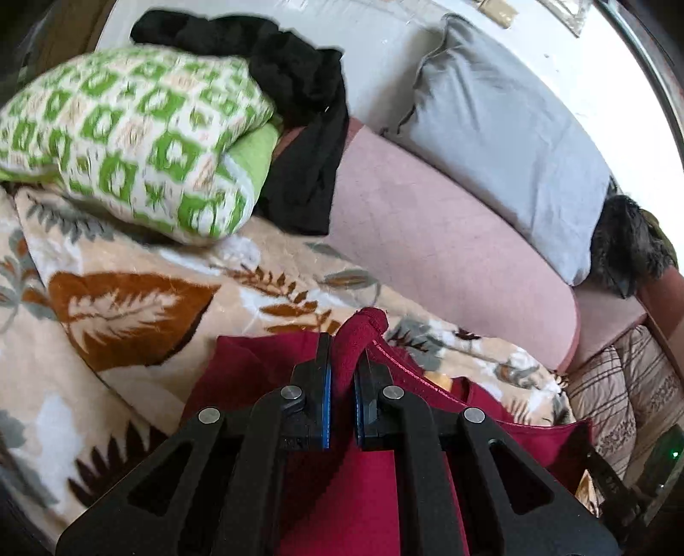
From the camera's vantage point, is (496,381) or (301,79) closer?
(301,79)

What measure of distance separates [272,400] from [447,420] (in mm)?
55

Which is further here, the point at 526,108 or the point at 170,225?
the point at 526,108

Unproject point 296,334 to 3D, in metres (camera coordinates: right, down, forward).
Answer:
(-0.035, 0.045, 0.212)

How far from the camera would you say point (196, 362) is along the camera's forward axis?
0.178 metres

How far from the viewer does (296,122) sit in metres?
0.330

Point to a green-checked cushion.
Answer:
[128,137]

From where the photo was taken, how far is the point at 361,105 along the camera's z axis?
464mm

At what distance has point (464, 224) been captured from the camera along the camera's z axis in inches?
13.85

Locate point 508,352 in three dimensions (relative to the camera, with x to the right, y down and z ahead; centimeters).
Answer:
(28.6, 12.2, 36.7)

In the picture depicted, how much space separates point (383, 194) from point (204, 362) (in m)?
0.279

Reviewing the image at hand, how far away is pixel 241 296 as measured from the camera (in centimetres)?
22.6

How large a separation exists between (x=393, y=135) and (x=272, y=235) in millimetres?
287

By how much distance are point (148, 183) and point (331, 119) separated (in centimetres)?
24.8

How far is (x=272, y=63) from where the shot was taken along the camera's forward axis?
10.21 inches

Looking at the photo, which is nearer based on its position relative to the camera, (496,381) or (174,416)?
(174,416)

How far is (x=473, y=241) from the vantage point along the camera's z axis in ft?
1.155

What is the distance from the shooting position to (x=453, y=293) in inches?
13.91
